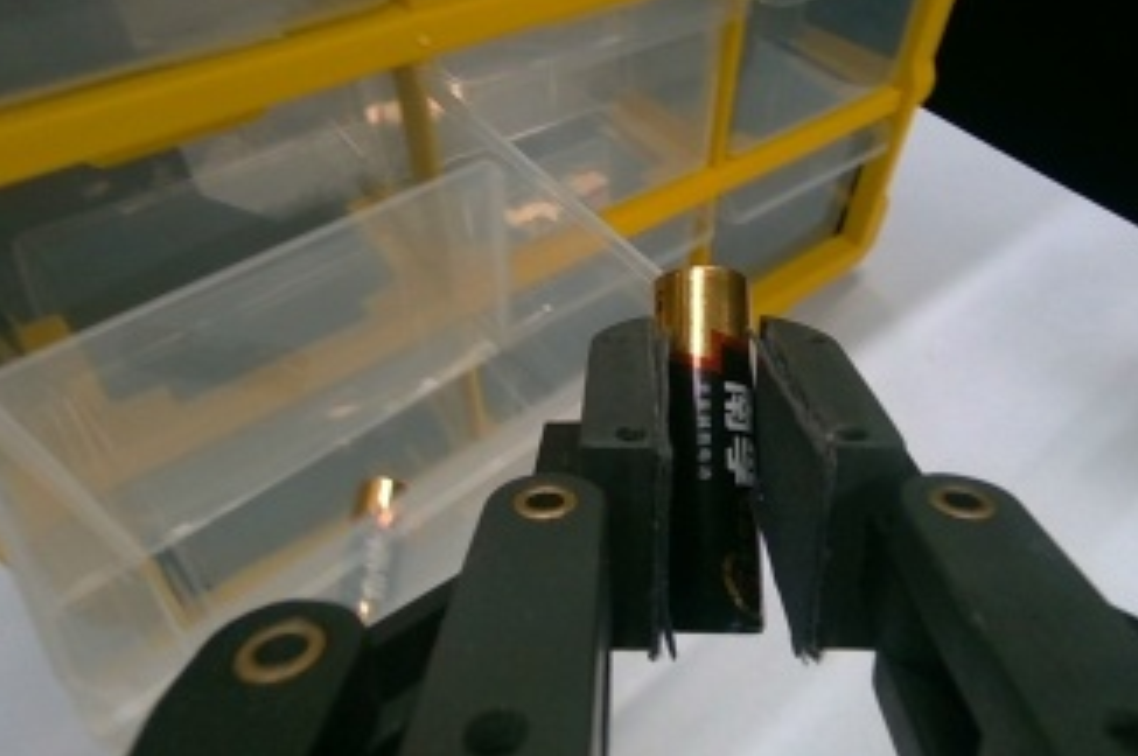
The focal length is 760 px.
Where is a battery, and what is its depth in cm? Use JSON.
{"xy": [702, 295], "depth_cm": 9.6}
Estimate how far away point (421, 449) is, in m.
0.305
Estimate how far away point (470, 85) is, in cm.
20.4
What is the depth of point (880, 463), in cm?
7.4
